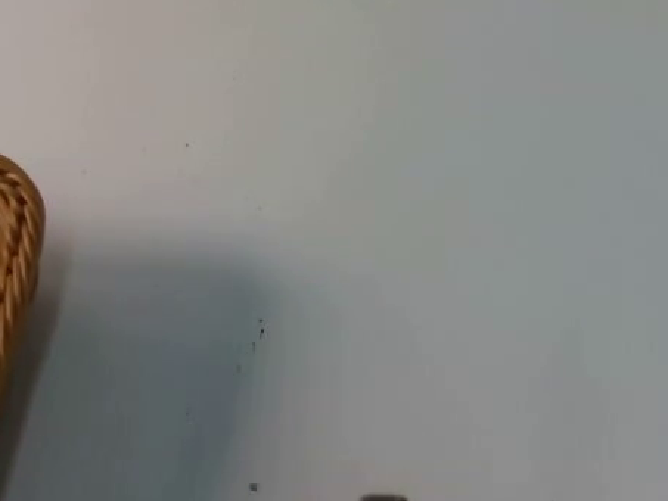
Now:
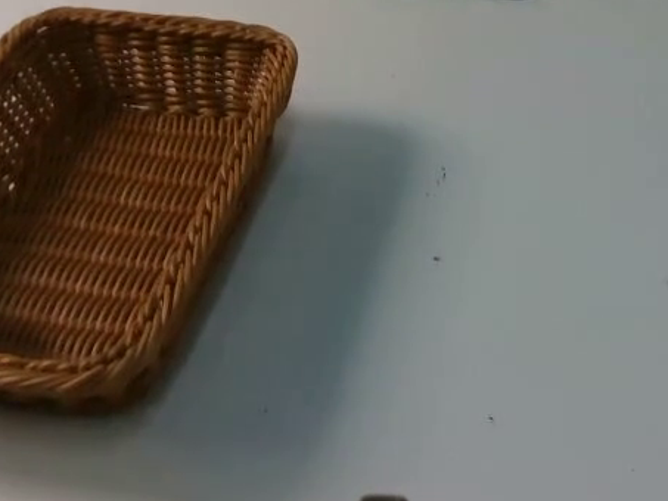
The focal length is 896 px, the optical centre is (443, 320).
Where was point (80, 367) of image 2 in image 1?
out of view
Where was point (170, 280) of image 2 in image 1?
out of view
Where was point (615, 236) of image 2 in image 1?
[489, 437]
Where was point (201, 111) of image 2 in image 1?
out of view
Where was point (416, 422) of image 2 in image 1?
out of view
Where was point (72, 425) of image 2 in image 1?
out of view
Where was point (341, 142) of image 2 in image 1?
[127, 284]
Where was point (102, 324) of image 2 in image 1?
out of view
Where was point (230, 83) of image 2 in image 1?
out of view
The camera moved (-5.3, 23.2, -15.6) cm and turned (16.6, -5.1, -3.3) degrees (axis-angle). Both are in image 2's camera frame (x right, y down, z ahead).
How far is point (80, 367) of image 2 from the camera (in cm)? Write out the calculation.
In image 1: out of view, so can't triangulate
Depth ≈ 41.7 cm
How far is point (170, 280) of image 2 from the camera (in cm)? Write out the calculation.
In image 1: out of view, so can't triangulate
Depth ≈ 45.8 cm
